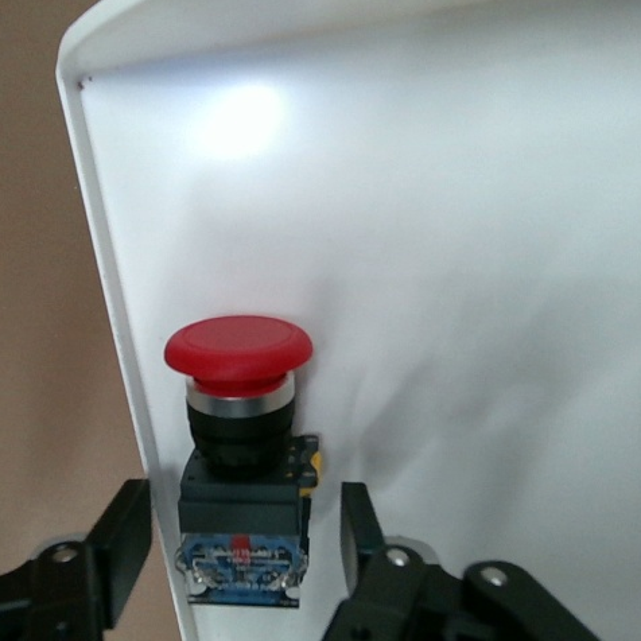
1. How far should the hand move laterally to line up with the drawer @ (455, 264)? Answer in a sentence.
It's 5.9 cm to the right.
2. In the tool frame, what's the up-or-down component of the offset to the red button @ (240, 446) from the tool axis? Tell me briefly.
2.7 cm up relative to the gripper axis.
